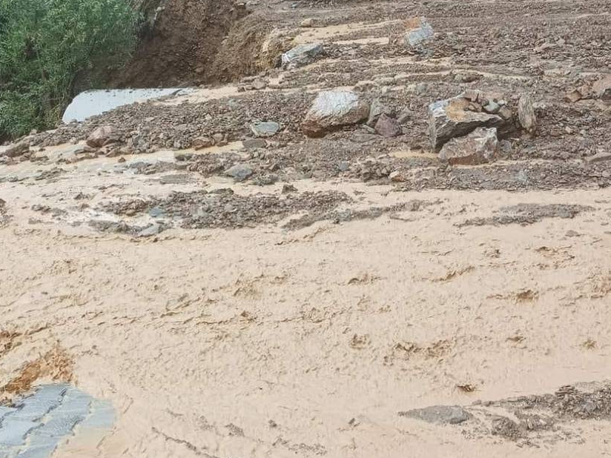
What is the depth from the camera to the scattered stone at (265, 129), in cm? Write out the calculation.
Edges: (250, 128), (280, 128)
Real size parallel to the image plane ≈ 31.9 cm
Size in pixels = 280 − 250 = 30 px
Focal length ≈ 660 px
Distance = focal length × real size ÷ size in pixels = 660 × 31.9 ÷ 30 = 701.8 cm
